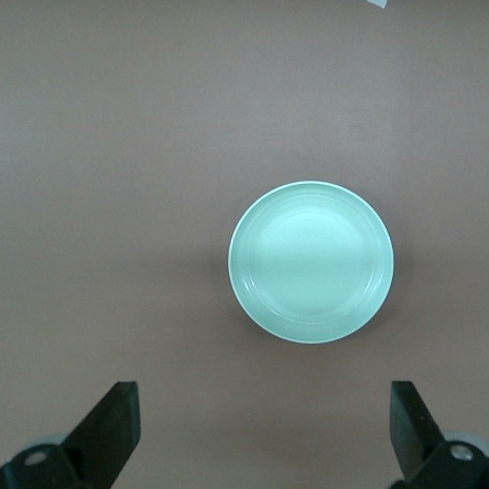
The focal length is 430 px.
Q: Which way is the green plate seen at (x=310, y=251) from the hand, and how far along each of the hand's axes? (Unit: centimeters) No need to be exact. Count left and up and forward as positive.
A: -3, 0, 37
